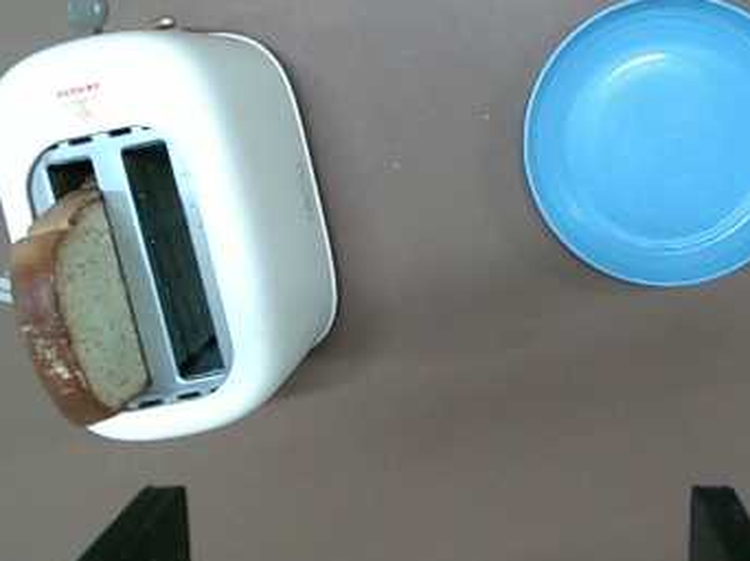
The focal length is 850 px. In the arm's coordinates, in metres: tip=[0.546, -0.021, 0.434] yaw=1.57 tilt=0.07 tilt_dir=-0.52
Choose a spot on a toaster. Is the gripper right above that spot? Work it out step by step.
Toaster: pixel (262, 198)
Going straight down, the gripper lands at: (505, 174)
Gap right in the picture ≈ -0.134 m
Gap up in the picture ≈ 0.008 m, ignoring height (the point only appears below the landing spot because of the viewpoint)
Picture right, in the arm's axes = (cos(yaw), sin(yaw)) = (cos(1.57), sin(1.57)) = (0.001, 1.000)
Picture up, in the arm's axes = (-sin(yaw), cos(yaw)) = (-1.000, 0.001)
Move = gap right · picture right + gap up · picture up = -0.134 · (0.001, 1.000) + 0.008 · (-1.000, 0.001) = (-0.008, -0.134) m
Target = tip + move = (0.546, -0.021) + (-0.008, -0.134) = (0.538, -0.155) m
Distance to move = √((-0.008)² + (-0.134)²) = 0.134 m
Lined up (within 0.02 m)? 0.134 ≥ 0.02, so no
